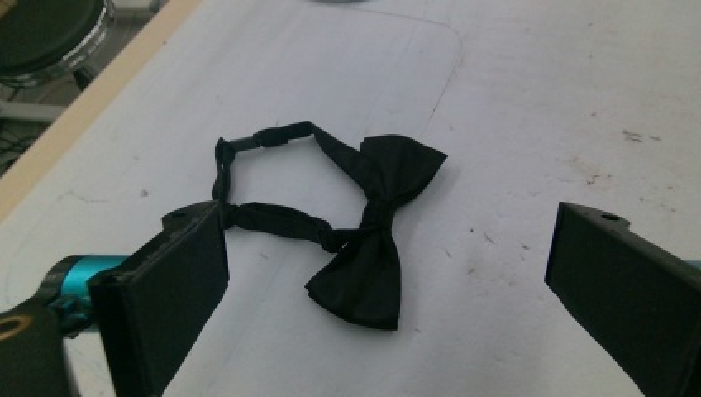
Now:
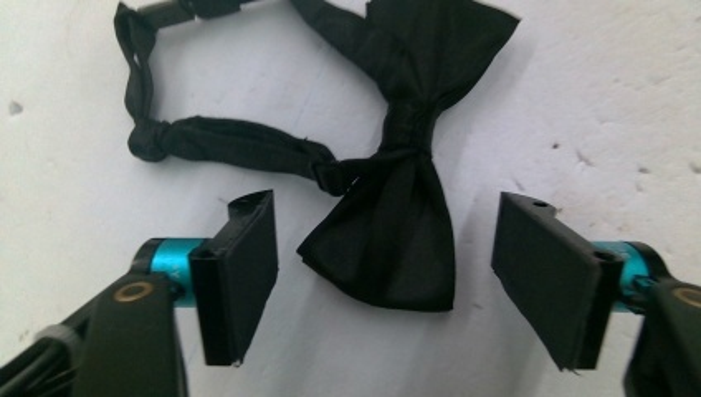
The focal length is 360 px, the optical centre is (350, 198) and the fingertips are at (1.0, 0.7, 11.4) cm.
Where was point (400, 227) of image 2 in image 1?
[368, 273]
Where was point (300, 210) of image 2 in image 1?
[311, 264]
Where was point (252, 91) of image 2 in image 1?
[289, 190]
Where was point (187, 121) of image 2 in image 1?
[248, 205]
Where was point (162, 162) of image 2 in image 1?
[229, 230]
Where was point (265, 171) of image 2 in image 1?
[290, 237]
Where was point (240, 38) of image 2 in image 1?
[285, 159]
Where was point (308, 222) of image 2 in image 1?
[314, 271]
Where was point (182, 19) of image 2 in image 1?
[253, 146]
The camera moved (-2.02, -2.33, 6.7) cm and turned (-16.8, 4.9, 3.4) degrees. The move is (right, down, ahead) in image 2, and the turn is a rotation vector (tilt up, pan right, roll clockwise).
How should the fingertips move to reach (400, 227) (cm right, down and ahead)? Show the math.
Same point in image 1: (368, 273)
Lens distortion: small
Corrected for the turn = (368, 273) rotated by (16.8, -4.9, -3.4) degrees = (338, 166)
Shift in x = 338 - 400 = -62 px
Pixels from centre = 338 - 350 = -12 px
Depth = (focal length * move right - pixels from centre * move ahead) / shift = (360 * (-2.02) - (-12) * 6.7) / (-62) = (-727.2 - (-80.4)) / (-62) = -646.8 / (-62) = 10.4 cm
Right of the camera = (x - centre x) * depth / focal length = (400 - 350) * 10.4 / 360 = 1.4 cm
Down from the camera = (y - centre y) * depth / focal length = (227 - 198) * 10.4 / 360 = 0.8 cm
Offset = (right, down, depth) - fingertips = (1.4, 0.8, 10.4) - (1.0, 0.7, 11.4) = (0.4, 0.1, -1.0) cm
Between the fingers? yes
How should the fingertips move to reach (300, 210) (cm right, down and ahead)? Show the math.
Same point in image 1: (311, 264)
Lens distortion: small
Corrected for the turn = (311, 264) rotated by (16.8, -4.9, -3.4) degrees = (281, 161)
Shift in y = 161 - 210 = -49 px
Pixels from centre = 161 - 198 = -37 px
Depth = (focal length * move down - pixels from centre * move ahead) / shift = (360 * (-2.33) - (-37) * 6.7) / (-49) = (-838.8 - (-247.9)) / (-49) = -590.9 / (-49) = 12.1 cm
Right of the camera = (x - centre x) * depth / focal length = (300 - 350) * 12.1 / 360 = -1.7 cm
Down from the camera = (y - centre y) * depth / focal length = (210 - 198) * 12.1 / 360 = 0.4 cm
Offset = (right, down, depth) - fingertips = (-1.7, 0.4, 12.1) - (1.0, 0.7, 11.4) = (-2.7, -0.3, 0.7) cm
Between the fingers? maybe
